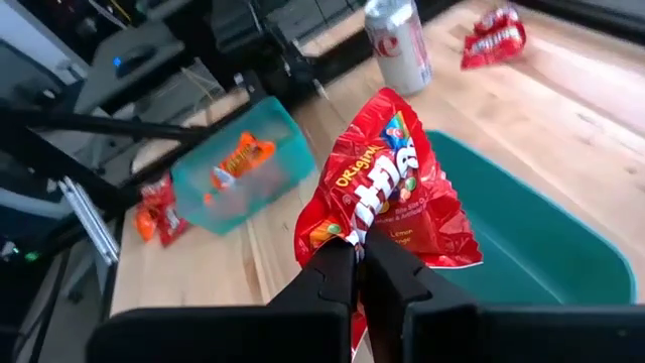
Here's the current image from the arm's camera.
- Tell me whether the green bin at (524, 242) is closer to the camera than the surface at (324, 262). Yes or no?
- no
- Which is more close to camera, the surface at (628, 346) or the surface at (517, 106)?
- the surface at (628, 346)
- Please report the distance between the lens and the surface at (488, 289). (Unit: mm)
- 270 millimeters
